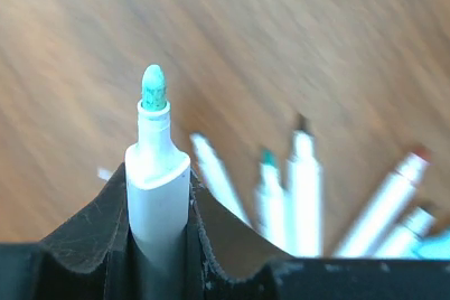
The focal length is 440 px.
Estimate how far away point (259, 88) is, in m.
0.199
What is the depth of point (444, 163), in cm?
19.4
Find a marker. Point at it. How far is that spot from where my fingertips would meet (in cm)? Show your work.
Where the fingertips would meet: pixel (158, 172), depth: about 14.9 cm
Marker: pixel (391, 198), depth: about 19.4 cm
Forward = object depth - fingertip depth = 19.4 - 14.9 = 4.5 cm
Right of the fingertips: about 10.3 cm
Down from the fingertips: about 1.7 cm
Distance = sqrt(forward^2 + right^2 + down^2) = sqrt(4.5^2 + 10.3^2 + 1.7^2) = 11.4 cm
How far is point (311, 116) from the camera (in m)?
0.198
